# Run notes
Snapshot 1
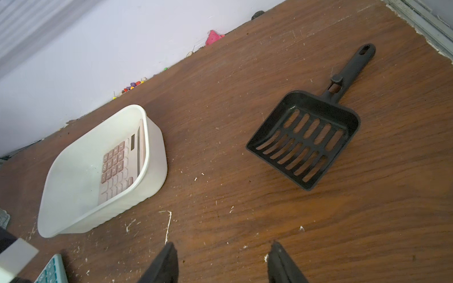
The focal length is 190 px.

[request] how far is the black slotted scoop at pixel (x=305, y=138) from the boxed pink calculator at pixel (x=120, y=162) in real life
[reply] 329 mm
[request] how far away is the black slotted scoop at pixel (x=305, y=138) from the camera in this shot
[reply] 269 mm
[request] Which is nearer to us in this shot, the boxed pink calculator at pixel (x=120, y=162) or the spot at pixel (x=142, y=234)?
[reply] the spot at pixel (x=142, y=234)
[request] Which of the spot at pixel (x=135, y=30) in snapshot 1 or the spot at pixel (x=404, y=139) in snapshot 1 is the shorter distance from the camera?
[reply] the spot at pixel (x=404, y=139) in snapshot 1
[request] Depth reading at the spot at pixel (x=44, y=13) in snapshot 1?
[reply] 380 mm
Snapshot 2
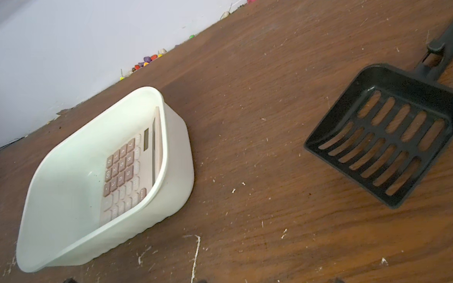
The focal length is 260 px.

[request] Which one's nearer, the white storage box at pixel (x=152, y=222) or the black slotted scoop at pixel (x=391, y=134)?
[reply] the black slotted scoop
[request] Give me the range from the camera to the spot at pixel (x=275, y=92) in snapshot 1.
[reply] 328 mm
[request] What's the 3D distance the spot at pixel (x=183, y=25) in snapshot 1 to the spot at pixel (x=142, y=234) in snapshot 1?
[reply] 406 mm
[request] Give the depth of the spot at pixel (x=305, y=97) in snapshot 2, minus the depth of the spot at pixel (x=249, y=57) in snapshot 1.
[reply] -85 mm
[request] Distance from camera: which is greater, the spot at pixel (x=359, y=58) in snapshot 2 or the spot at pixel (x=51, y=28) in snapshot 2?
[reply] the spot at pixel (x=51, y=28) in snapshot 2
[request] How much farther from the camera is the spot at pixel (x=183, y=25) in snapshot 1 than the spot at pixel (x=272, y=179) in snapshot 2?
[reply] 150 mm
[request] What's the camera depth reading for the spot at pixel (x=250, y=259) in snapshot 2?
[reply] 261 mm
